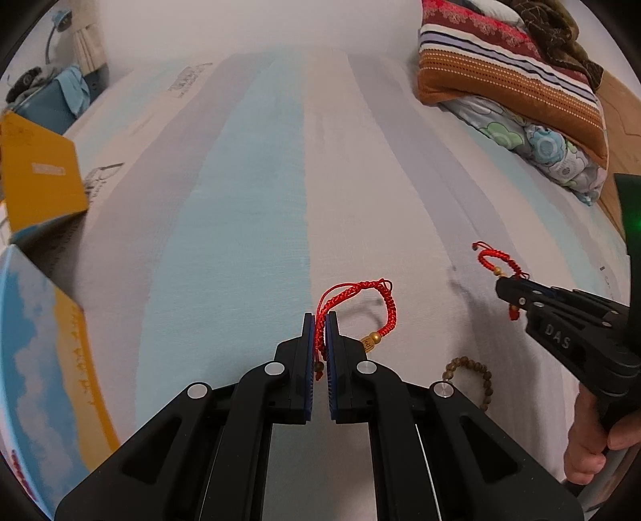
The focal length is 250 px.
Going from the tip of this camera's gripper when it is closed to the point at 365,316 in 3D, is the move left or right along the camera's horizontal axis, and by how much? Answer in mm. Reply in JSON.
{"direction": "right", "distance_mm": 39}

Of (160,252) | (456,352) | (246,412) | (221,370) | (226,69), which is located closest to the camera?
(246,412)

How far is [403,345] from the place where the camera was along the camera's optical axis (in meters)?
0.184

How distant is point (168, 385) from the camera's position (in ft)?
0.483

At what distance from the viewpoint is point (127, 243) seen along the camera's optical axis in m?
0.216

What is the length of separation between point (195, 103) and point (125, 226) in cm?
40.2

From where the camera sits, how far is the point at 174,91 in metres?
0.487

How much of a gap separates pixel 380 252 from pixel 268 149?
22.8cm

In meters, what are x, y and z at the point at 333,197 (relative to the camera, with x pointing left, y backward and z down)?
(-0.018, -0.276, -0.076)

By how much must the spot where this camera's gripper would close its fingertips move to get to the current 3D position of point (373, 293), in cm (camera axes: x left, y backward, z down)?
(-4.8, -7.7, -1.0)

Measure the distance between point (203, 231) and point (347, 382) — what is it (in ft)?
0.713

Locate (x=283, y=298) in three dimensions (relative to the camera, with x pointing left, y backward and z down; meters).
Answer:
(0.028, -0.199, 0.028)

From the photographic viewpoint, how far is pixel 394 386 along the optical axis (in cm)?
6.6

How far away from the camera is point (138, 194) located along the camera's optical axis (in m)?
0.262

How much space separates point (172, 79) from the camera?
0.524 meters

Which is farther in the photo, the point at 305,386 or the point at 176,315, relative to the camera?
the point at 176,315

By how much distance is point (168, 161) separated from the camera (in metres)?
0.306

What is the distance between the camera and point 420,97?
550mm

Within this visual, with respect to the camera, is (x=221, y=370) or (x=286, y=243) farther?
(x=286, y=243)

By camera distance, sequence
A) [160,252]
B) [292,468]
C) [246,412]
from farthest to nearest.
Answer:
[160,252], [292,468], [246,412]

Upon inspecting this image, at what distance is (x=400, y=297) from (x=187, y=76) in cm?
85.6

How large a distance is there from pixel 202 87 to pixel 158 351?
67.8 cm

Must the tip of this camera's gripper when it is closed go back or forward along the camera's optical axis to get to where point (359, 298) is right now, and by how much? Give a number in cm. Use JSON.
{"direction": "forward", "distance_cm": 7.3}

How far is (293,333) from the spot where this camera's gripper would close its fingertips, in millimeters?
59

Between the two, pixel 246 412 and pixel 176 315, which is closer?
pixel 246 412

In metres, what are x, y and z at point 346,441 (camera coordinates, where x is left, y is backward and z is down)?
(-0.020, -0.141, 0.126)

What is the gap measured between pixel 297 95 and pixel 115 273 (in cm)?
51.0
